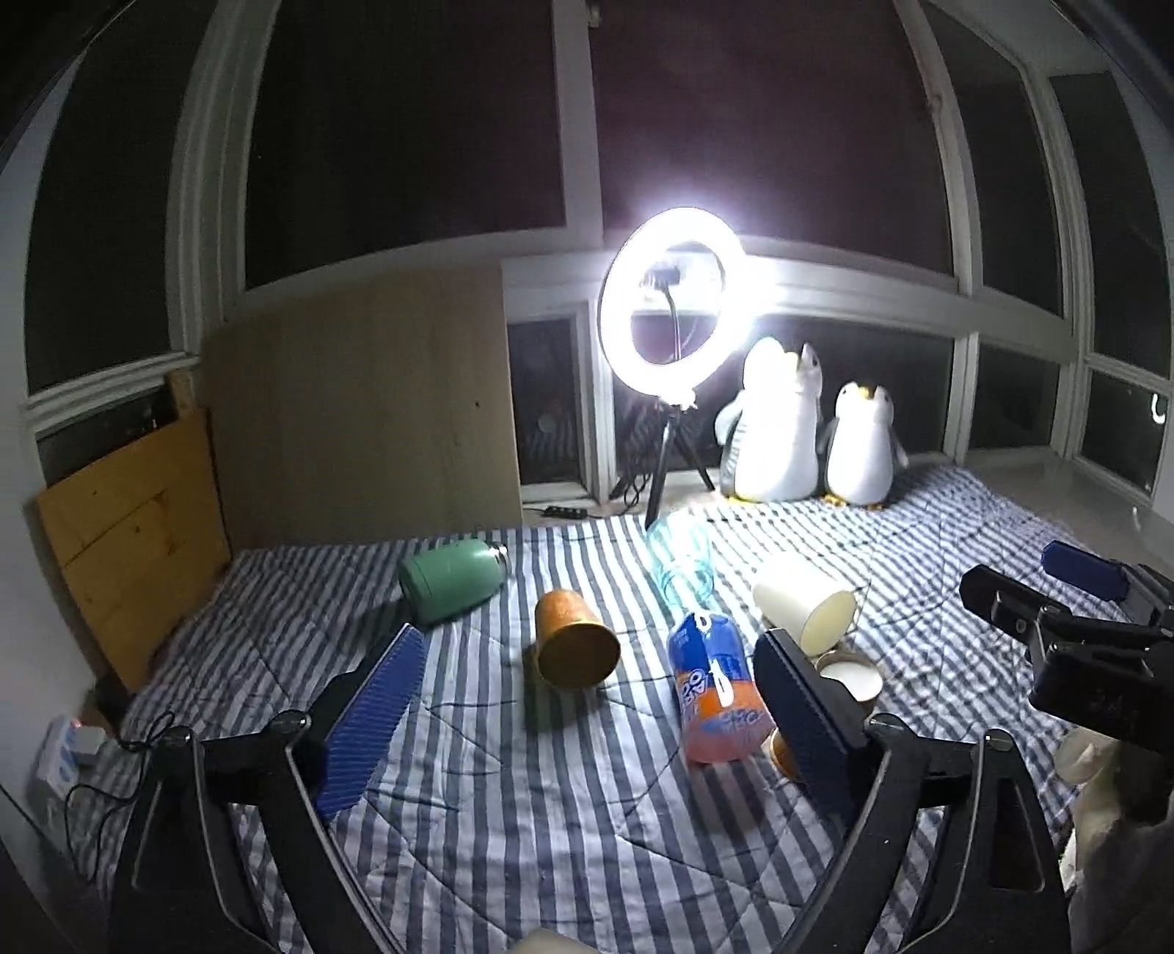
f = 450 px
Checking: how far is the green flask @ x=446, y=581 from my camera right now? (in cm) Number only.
47.3
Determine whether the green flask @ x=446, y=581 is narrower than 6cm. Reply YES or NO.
NO
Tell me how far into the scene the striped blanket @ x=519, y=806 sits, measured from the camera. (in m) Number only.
0.271
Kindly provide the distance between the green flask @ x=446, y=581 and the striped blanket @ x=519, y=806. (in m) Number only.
0.265
